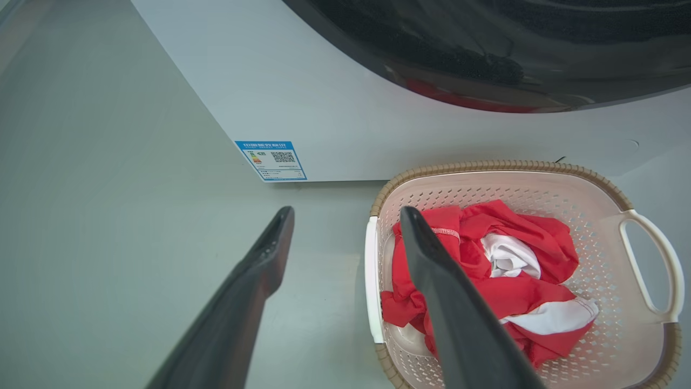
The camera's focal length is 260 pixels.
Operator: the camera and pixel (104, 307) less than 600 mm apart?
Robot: Yes
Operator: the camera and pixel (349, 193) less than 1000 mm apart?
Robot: Yes
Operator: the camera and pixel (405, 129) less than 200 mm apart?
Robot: No
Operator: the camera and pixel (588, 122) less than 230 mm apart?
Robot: No
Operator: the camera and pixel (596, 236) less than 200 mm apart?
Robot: No
